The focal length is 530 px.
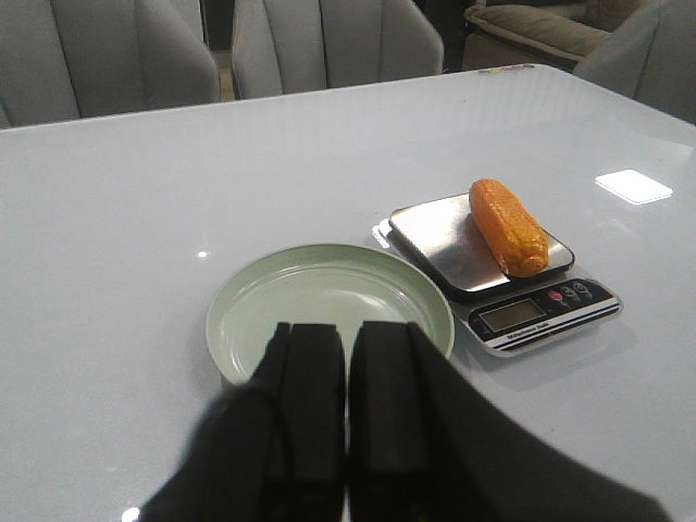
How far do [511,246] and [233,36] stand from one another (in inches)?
33.59

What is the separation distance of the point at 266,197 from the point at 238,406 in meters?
0.567

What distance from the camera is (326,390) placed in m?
0.090

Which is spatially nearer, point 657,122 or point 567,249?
point 567,249

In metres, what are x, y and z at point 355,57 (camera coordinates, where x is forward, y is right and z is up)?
(1.228, 0.014, 0.412)

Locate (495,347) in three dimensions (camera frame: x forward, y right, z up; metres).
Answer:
(0.416, 0.114, -0.086)

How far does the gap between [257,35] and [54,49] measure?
14.76 inches

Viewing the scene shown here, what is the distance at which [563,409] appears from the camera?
40.2cm

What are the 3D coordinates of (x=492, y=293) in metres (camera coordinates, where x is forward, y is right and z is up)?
(0.457, 0.123, -0.048)

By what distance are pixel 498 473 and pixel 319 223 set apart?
53.4 cm

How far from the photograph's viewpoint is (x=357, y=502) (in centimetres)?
8.1

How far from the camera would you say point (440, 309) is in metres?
0.447

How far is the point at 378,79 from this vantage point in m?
1.250

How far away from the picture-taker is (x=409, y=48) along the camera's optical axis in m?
1.196

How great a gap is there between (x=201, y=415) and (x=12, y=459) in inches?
4.81

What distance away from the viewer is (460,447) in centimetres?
7.0

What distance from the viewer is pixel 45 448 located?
1.186ft

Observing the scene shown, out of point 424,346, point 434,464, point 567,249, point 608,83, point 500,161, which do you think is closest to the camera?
point 434,464

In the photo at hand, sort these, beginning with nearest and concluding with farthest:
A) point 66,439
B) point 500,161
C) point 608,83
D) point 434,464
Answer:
point 434,464, point 66,439, point 500,161, point 608,83

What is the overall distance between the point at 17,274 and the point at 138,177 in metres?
0.200

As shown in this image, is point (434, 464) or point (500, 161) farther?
point (500, 161)

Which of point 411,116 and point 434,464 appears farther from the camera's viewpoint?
point 411,116

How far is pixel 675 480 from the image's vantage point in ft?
1.175
